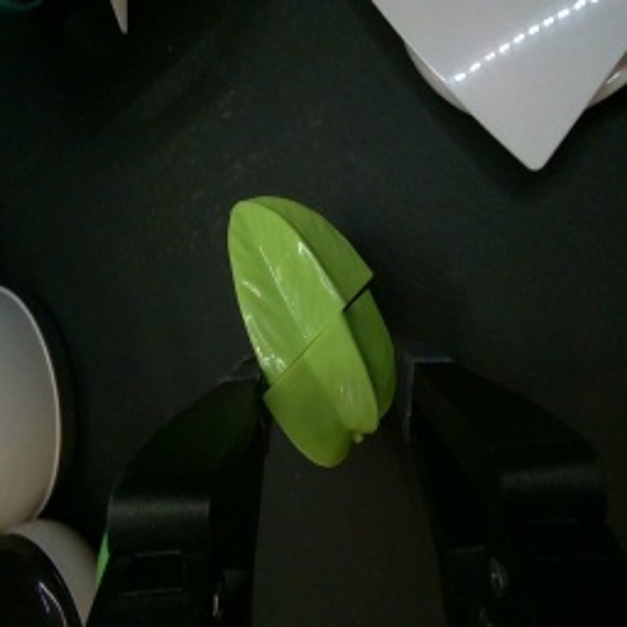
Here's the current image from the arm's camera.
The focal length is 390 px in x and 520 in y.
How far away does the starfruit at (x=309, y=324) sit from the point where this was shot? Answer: 4.2 inches
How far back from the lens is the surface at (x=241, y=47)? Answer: 6.8 inches
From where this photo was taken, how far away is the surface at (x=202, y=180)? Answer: 7.4 inches
